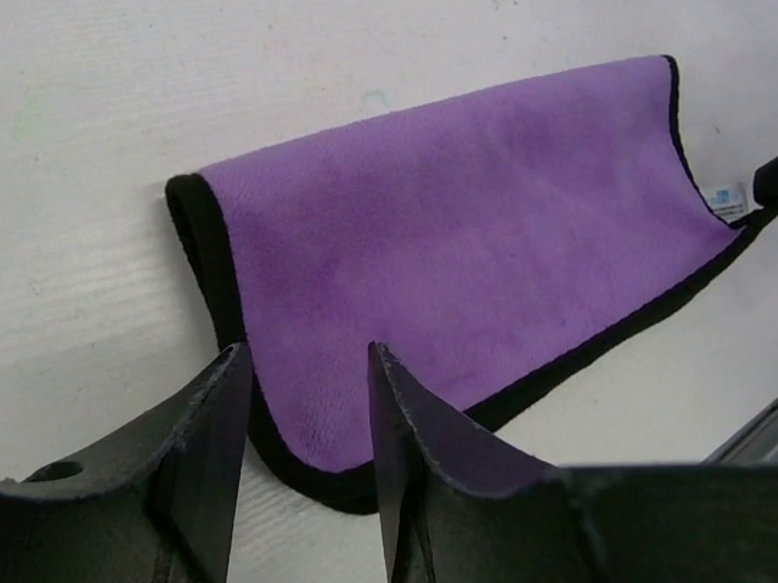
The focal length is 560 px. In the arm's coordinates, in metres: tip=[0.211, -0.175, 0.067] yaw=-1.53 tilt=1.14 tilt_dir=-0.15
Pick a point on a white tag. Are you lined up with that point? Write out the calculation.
White tag: pixel (728, 204)
Spot straight below the gripper: (252, 365)
Gap right in the picture: about 0.306 m
Gap up in the picture: about 0.110 m
Picture right, in the arm's axes = (cos(yaw), sin(yaw)) = (cos(-1.53), sin(-1.53)) = (0.041, -0.999)
Picture up, in the arm's axes = (-sin(yaw), cos(yaw)) = (0.999, 0.041)
Move = gap right * picture right + gap up * picture up = 0.306 * (0.041, -0.999) + 0.110 * (0.999, 0.041) = (0.122, -0.301) m
New position = tip + move = (0.211, -0.175) + (0.122, -0.301) = (0.333, -0.476) m
Distance to move = sqrt(0.122^2 + (-0.301)^2) = 0.325 m
Lined up (within 0.02 m)? 0.325 >= 0.02, so no
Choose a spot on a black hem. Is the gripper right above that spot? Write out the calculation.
Black hem: pixel (347, 492)
Spot straight below the gripper: (252, 365)
Gap right in the picture: about 0.035 m
Gap up in the picture: about -0.044 m
Picture right, in the arm's axes = (cos(yaw), sin(yaw)) = (cos(-1.53), sin(-1.53)) = (0.041, -0.999)
Picture up, in the arm's axes = (-sin(yaw), cos(yaw)) = (0.999, 0.041)
Move = gap right * picture right + gap up * picture up = 0.035 * (0.041, -0.999) + (-0.044) * (0.999, 0.041) = (-0.043, -0.037) m
New position = tip + move = (0.211, -0.175) + (-0.043, -0.037) = (0.168, -0.212) m
Distance to move = sqrt((-0.043)^2 + (-0.037)^2) = 0.057 m
Lined up (within 0.02 m)? 0.057 >= 0.02, so no
